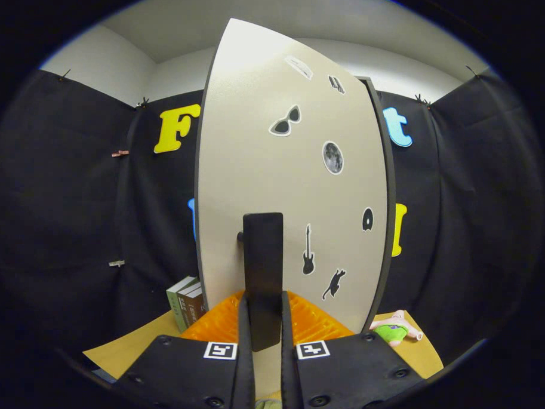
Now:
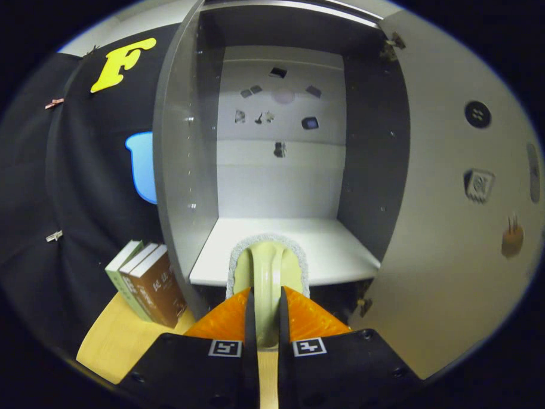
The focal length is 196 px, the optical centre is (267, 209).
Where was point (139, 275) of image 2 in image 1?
[193, 297]
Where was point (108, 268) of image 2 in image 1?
[168, 291]
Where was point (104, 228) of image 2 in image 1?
[164, 266]
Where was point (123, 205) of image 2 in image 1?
[184, 252]
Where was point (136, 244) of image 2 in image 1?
[192, 279]
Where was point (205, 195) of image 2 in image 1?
hidden
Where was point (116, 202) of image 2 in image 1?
[178, 246]
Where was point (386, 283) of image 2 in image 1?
[368, 316]
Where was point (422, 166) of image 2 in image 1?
[384, 227]
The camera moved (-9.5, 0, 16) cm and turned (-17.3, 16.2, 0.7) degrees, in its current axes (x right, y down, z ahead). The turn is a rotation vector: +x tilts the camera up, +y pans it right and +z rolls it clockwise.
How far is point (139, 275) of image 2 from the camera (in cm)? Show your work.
Same point in image 1: (193, 297)
Lens distortion: too large to triangulate
Estimated depth: about 32.5 cm
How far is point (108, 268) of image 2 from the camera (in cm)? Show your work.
Same point in image 1: (168, 291)
Lens distortion: too large to triangulate
Estimated depth: about 31.9 cm
